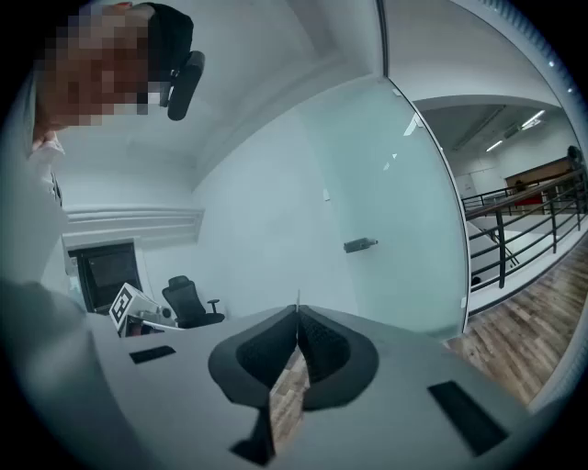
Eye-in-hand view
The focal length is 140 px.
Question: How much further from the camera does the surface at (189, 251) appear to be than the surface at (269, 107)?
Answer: around 2.6 ft

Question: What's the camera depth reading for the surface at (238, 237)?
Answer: around 4.8 ft

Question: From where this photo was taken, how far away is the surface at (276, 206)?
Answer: around 4.0 ft

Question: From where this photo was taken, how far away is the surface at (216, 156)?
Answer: around 5.4 ft

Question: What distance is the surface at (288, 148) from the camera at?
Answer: around 3.7 ft

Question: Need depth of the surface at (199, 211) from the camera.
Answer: around 6.1 ft

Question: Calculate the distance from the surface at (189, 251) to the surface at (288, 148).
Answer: around 7.3 ft

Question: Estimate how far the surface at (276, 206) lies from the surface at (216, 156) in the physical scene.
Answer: around 4.4 ft

